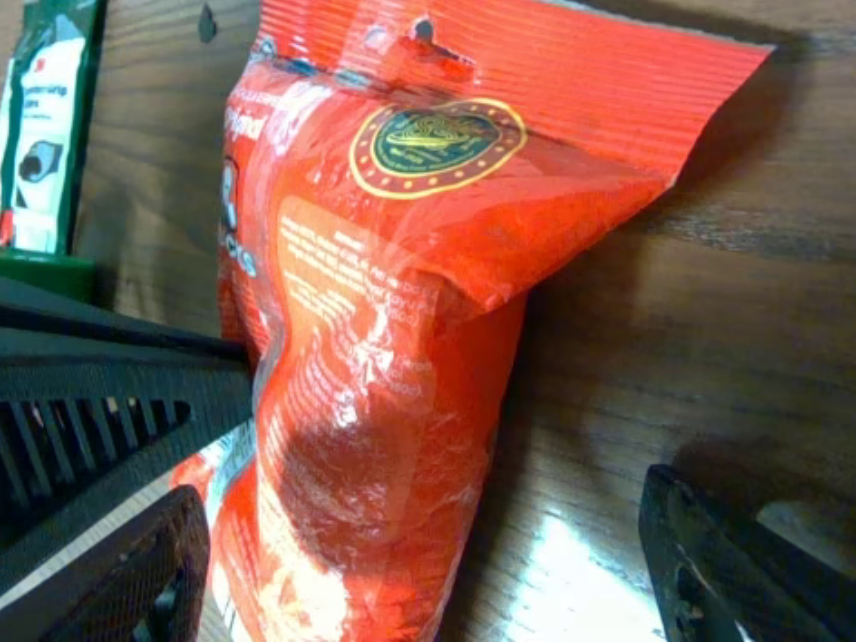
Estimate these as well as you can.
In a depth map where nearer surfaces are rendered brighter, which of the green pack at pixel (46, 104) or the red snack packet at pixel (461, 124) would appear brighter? The red snack packet
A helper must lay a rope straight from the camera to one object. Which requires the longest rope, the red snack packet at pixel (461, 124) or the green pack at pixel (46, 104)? The green pack
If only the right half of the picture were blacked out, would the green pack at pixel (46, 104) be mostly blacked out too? No
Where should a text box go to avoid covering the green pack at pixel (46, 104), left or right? Right
